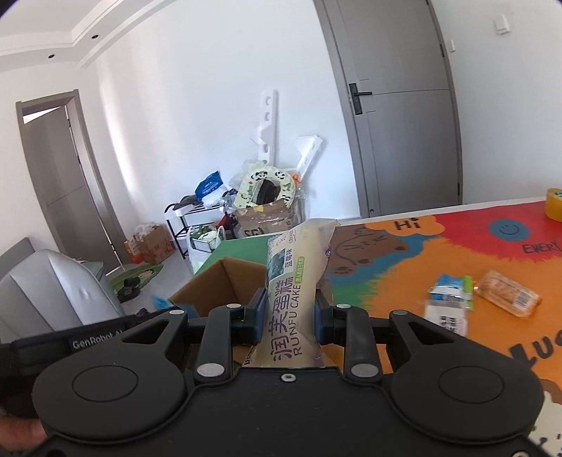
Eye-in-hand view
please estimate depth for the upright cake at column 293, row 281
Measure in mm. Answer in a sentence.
The upright cake at column 293, row 281 appears at a camera distance of 127 mm.
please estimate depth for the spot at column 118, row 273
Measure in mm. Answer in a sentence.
The spot at column 118, row 273 appears at a camera distance of 2332 mm.
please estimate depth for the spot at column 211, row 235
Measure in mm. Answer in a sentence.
The spot at column 211, row 235 appears at a camera distance of 1797 mm.
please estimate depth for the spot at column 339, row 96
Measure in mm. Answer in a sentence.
The spot at column 339, row 96 appears at a camera distance of 1622 mm.
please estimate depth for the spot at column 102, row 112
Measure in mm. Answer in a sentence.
The spot at column 102, row 112 appears at a camera distance of 1963 mm.
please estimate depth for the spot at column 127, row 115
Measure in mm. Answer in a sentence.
The spot at column 127, row 115 appears at a camera distance of 1940 mm.
